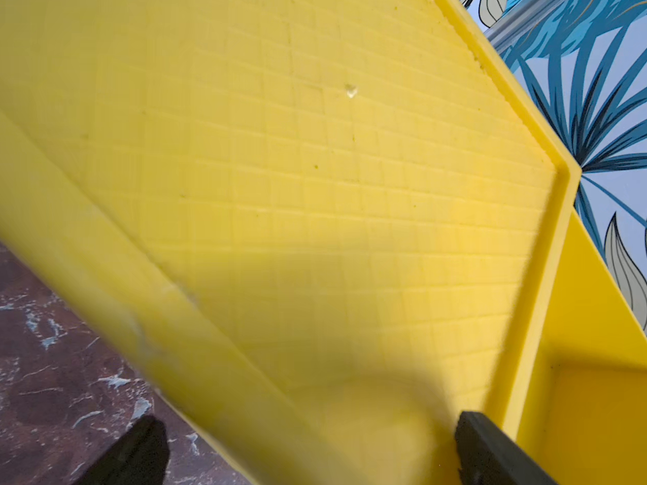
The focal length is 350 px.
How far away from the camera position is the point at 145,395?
0.251 meters

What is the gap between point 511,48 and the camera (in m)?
0.654

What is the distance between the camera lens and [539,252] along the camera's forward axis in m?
0.142

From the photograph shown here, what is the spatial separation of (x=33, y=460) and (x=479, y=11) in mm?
768

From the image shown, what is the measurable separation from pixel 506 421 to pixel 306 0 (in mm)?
136

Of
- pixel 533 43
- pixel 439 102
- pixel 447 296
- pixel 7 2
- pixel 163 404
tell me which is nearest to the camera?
pixel 7 2

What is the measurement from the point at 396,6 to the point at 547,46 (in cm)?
63.6

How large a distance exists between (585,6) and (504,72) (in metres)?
0.587

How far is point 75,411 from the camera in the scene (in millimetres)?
228

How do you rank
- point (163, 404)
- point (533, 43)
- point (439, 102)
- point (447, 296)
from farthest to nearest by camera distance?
point (533, 43) → point (163, 404) → point (439, 102) → point (447, 296)

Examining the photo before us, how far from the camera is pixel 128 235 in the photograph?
0.065m

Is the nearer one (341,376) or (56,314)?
(341,376)

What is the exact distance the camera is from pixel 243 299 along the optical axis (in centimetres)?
7.6

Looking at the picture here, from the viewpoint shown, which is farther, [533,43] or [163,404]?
[533,43]

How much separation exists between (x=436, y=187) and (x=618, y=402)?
21.3 centimetres

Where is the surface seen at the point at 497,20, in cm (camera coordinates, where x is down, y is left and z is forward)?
(-37.7, -31.4, 62.7)

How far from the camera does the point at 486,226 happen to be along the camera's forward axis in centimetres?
13.1

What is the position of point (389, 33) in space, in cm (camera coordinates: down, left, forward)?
(-7.4, -2.5, 13.0)

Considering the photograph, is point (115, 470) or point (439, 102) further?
point (439, 102)

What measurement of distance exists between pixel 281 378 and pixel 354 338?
22 millimetres

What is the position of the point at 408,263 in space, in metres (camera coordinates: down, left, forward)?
(0.006, -0.025, 0.106)

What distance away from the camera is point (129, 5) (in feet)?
0.252

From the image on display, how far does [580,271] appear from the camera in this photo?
20.8cm
